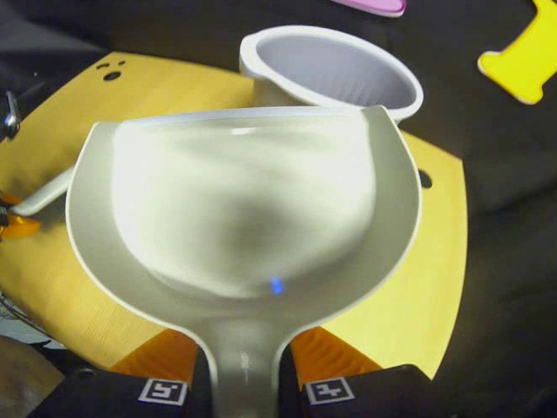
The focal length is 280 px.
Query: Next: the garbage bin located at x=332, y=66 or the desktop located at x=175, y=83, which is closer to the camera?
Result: The garbage bin is nearer the lens.
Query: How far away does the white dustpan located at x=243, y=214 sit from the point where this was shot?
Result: 0.175 m.
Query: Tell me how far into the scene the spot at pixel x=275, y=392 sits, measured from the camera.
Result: Close to 0.079 m.
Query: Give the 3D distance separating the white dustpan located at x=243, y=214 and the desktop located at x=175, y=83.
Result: I'd say 0.571 m.
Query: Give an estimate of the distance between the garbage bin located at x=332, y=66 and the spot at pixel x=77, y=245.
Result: I'd say 0.425 m.
